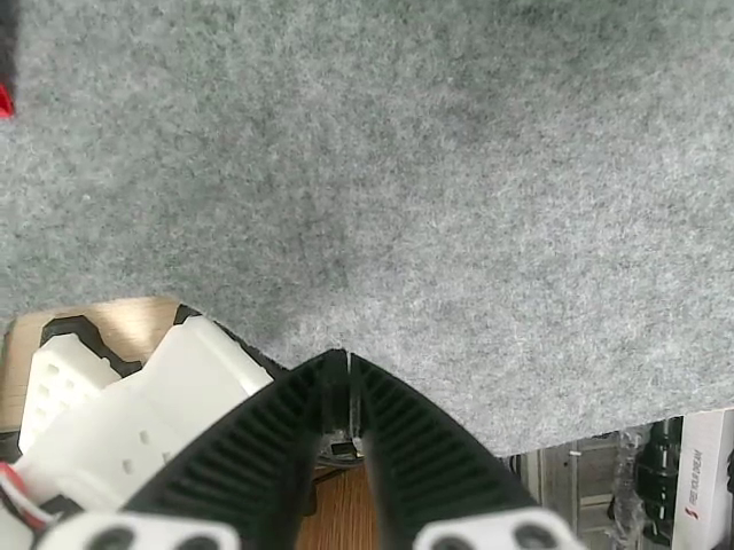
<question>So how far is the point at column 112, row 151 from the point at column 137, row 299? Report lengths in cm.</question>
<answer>about 6.0 cm</answer>
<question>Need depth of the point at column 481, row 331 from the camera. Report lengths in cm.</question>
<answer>about 21.4 cm</answer>
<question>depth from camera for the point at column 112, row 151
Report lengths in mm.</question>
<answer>about 184 mm</answer>
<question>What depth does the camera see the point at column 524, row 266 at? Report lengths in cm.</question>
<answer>about 20.4 cm</answer>
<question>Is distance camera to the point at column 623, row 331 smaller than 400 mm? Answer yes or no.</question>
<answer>yes</answer>
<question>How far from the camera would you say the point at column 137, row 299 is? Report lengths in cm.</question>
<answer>about 21.0 cm</answer>
